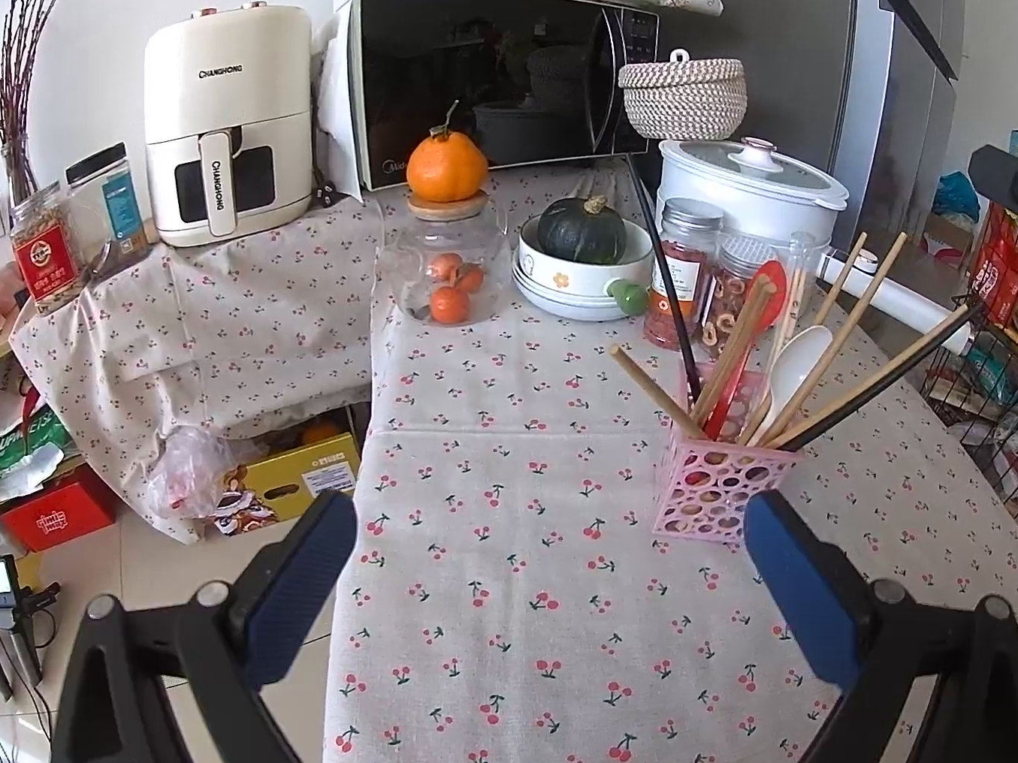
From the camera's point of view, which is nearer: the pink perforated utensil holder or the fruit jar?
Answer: the pink perforated utensil holder
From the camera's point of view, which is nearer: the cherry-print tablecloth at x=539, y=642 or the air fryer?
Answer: the cherry-print tablecloth
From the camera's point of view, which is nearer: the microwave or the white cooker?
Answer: the white cooker
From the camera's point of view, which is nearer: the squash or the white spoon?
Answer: the white spoon
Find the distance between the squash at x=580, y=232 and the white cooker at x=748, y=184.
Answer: about 18 centimetres
